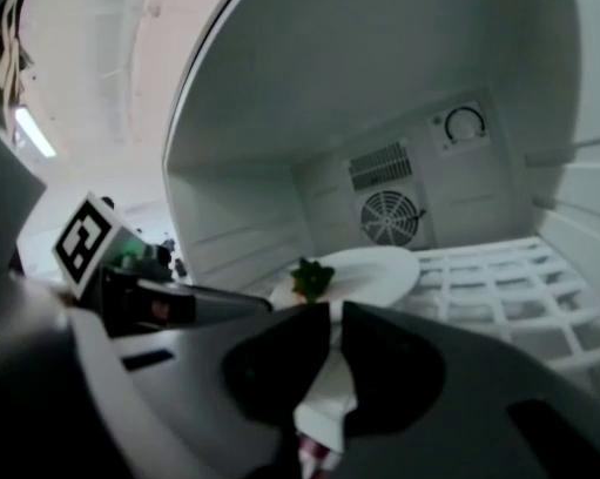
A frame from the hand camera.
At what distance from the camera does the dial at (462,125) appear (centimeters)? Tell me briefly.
The estimated depth of the dial at (462,125) from the camera is 11.8 centimeters.
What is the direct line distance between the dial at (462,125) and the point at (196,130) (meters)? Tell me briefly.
As the crow flies, the dial at (462,125) to the point at (196,130) is 0.277 meters.
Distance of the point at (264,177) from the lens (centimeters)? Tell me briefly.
The point at (264,177) has a depth from the camera of 29.2 centimeters.
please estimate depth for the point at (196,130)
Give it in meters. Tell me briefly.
Seen from the camera, the point at (196,130) lies at a depth of 0.142 meters.
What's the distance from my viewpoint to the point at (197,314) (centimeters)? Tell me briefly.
The estimated depth of the point at (197,314) from the camera is 12.0 centimeters.
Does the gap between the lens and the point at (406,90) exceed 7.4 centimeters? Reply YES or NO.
YES
